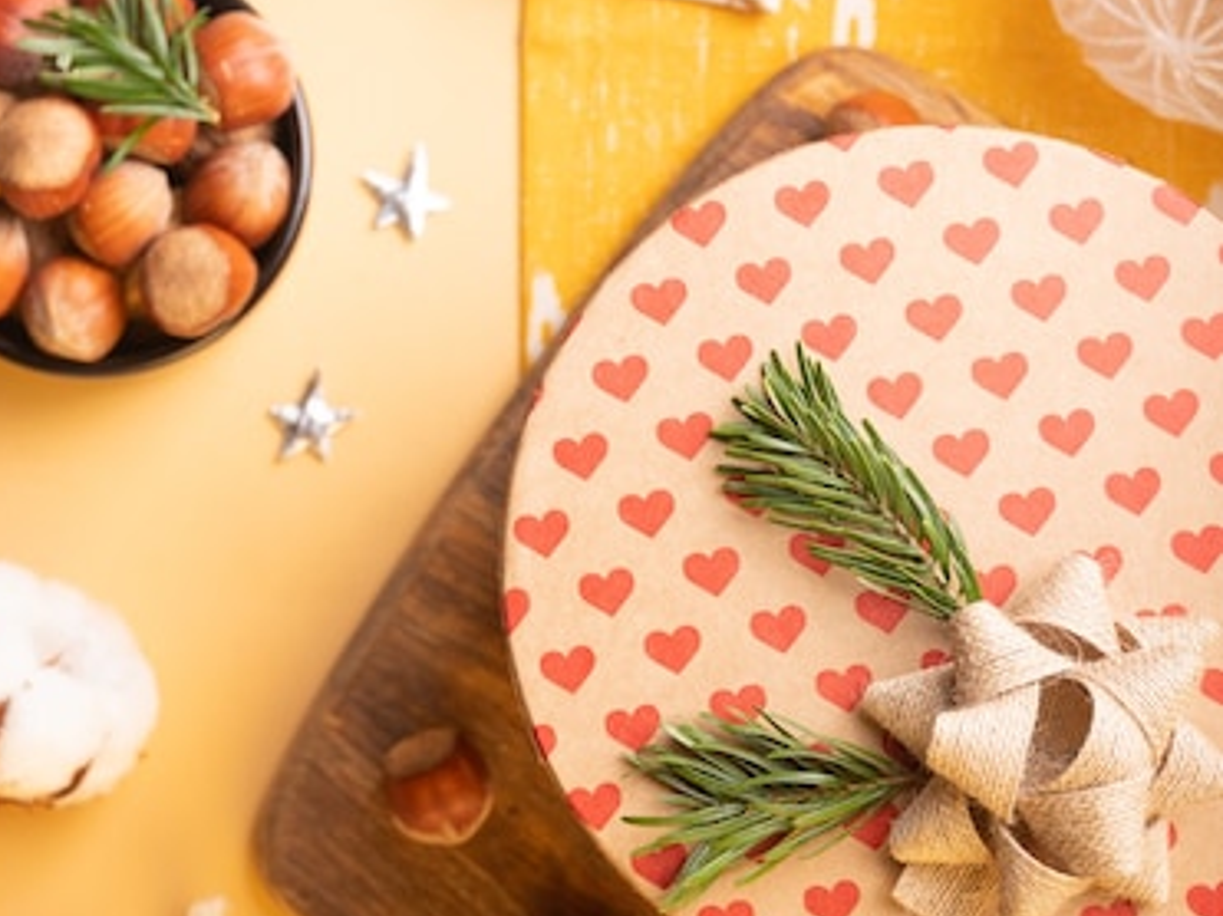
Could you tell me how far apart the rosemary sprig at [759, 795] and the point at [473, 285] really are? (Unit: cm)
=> 15.5 centimeters
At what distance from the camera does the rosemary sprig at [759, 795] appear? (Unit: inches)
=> 23.1 inches
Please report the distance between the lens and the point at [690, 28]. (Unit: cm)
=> 71.1 centimeters
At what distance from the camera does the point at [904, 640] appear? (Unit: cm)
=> 59.8 centimeters
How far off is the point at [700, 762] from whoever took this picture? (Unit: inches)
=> 23.3 inches
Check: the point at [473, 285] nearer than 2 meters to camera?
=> Yes
